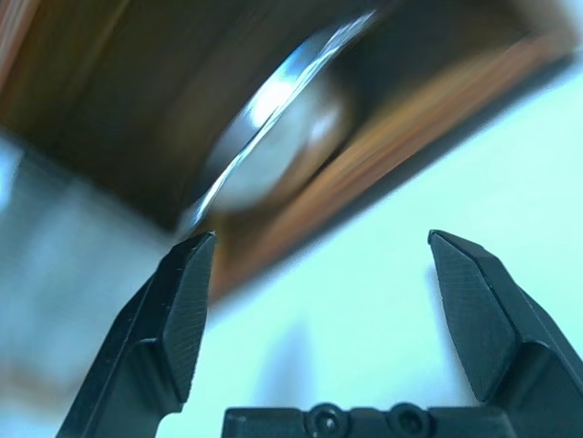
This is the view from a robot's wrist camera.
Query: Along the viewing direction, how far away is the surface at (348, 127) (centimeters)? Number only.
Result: 18.5
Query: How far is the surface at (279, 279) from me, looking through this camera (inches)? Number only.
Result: 7.9
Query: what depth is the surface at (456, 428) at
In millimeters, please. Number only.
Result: 60
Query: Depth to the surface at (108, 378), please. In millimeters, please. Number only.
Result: 63
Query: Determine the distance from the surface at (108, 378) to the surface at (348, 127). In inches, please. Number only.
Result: 6.0
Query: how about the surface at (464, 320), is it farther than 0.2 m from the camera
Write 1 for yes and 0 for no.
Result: 0
